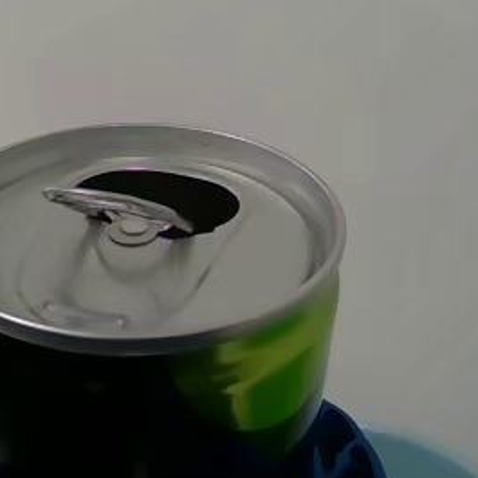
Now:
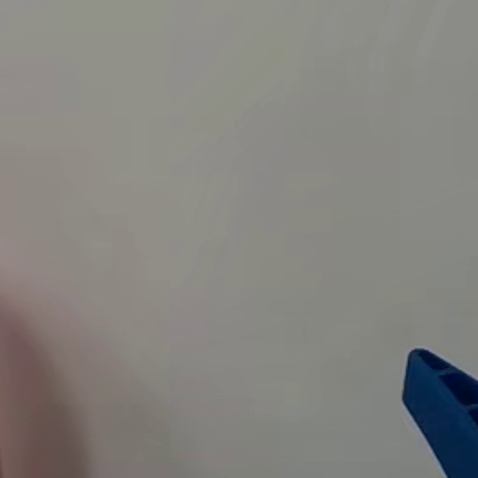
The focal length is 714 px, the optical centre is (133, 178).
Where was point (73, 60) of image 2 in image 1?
[210, 84]
